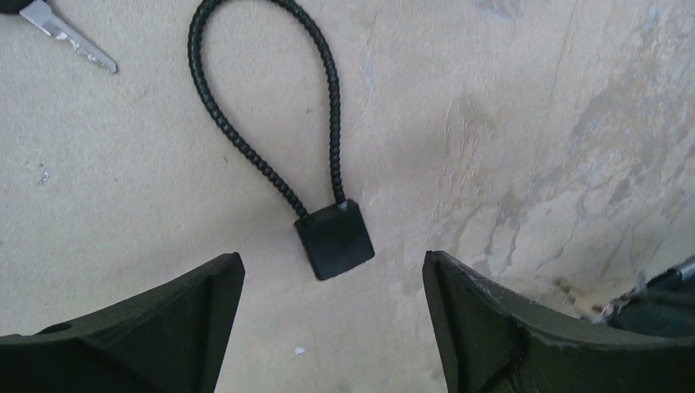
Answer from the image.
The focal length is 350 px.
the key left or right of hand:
Left.
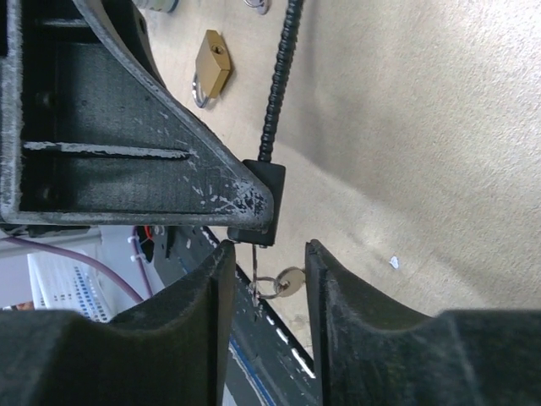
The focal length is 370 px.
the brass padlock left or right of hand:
Left.
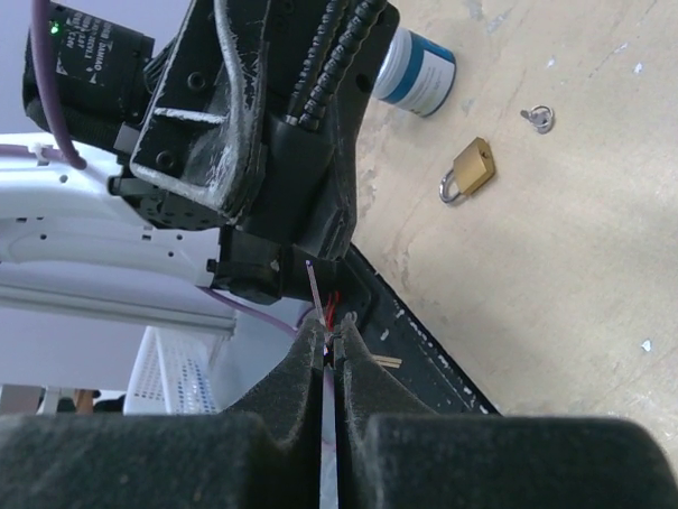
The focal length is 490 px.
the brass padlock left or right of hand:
Right.
